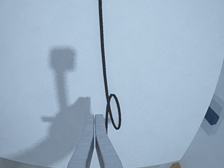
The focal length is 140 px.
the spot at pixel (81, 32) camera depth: 19.8 cm
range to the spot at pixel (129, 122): 28.6 cm
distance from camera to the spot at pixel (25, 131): 27.7 cm
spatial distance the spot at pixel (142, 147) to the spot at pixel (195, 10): 33.1 cm
